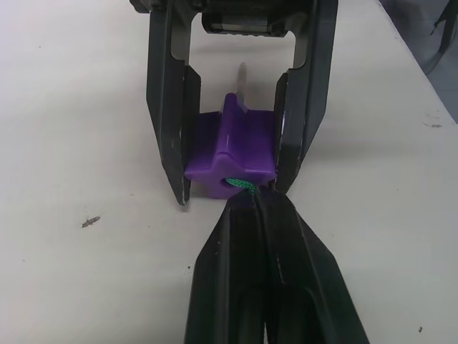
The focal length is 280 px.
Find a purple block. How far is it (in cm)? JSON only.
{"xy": [232, 147], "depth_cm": 9.3}
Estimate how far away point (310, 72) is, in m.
0.090
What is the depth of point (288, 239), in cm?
6.6
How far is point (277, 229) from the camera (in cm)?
6.8
